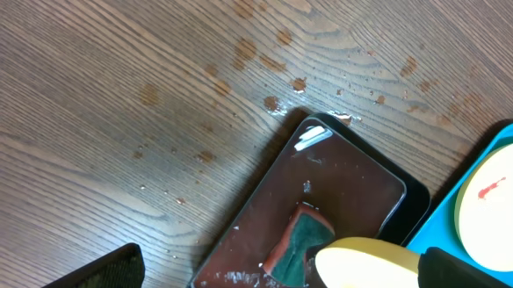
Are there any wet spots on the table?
Yes, there are droplets and damp spots on the table.
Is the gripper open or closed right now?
Open
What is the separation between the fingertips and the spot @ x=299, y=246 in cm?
25 cm
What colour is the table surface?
Greyish brown
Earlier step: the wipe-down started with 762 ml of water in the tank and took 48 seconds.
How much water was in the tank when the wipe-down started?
The tank had 762 ml of water when the wipe-down started.
